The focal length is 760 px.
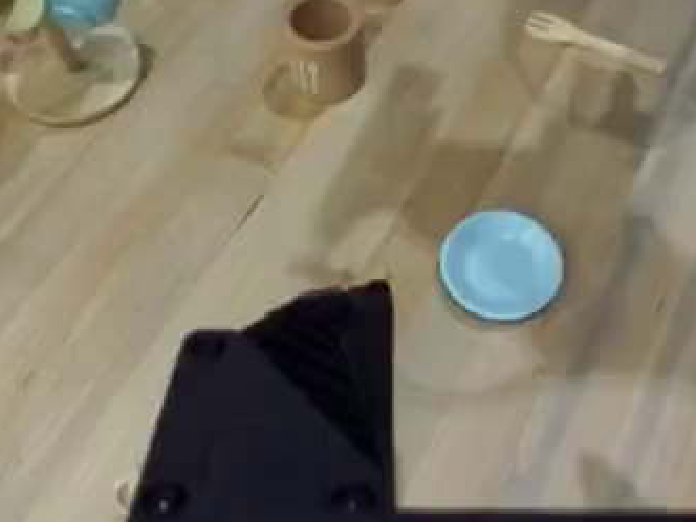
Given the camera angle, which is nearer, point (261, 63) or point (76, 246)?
point (76, 246)

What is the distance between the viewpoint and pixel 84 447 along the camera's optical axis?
18.25 inches

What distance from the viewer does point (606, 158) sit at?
53.4 cm

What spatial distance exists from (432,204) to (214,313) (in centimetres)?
16.4

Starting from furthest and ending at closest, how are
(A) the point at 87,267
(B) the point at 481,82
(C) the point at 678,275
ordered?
(B) the point at 481,82
(A) the point at 87,267
(C) the point at 678,275

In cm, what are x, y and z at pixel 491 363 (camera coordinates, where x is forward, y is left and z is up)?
(47.0, -8.9, -6.4)

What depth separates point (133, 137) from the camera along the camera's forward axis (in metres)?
0.57

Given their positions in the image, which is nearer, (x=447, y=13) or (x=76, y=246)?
(x=76, y=246)

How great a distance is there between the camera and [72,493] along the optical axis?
451 millimetres

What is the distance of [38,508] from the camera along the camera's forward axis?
0.45m

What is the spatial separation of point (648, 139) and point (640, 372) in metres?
0.18

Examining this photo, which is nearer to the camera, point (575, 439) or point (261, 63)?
point (575, 439)

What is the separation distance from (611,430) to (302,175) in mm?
267

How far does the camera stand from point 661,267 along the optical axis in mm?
492

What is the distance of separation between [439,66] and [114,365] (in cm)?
32.0

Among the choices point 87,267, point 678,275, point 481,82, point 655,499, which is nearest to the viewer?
point 655,499

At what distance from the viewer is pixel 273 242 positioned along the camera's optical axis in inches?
20.52

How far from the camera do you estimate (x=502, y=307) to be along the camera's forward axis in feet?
1.57

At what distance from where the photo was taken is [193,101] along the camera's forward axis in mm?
582

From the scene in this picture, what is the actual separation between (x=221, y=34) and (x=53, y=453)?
33.7 centimetres

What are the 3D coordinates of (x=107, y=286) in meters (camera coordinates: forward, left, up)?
(0.513, 0.157, -0.016)

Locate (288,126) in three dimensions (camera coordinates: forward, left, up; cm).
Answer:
(56.5, 4.4, 9.9)

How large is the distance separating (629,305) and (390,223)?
0.17 meters
